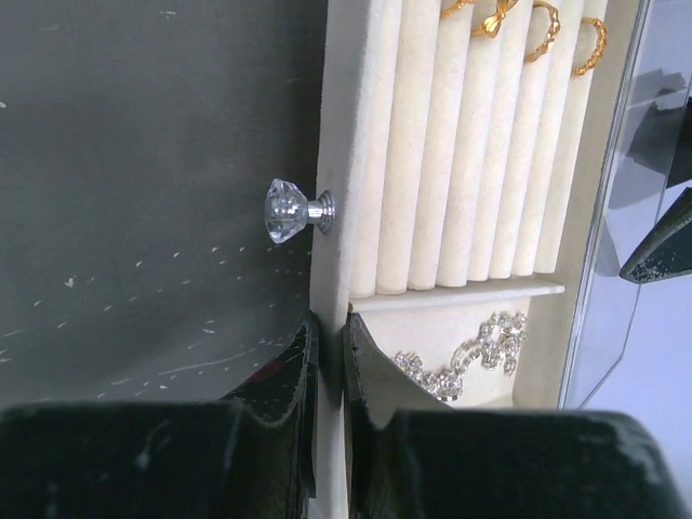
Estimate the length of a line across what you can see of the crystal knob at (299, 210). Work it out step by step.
True size ≈ 2.1 cm
Opposite edges: (265, 210), (334, 210)
Size in pixels = 334 − 265 = 69 px
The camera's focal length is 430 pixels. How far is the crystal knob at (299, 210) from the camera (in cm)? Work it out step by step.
Depth = focal length × true size / size in pixels = 430 × 2.1 / 69 = 13.1 cm
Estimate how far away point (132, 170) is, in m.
0.14
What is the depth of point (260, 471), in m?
0.04
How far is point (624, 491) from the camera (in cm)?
3.0
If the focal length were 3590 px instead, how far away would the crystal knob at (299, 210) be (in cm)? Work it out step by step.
Depth = focal length × true size / size in pixels = 3590 × 2.1 / 69 = 109.3 cm
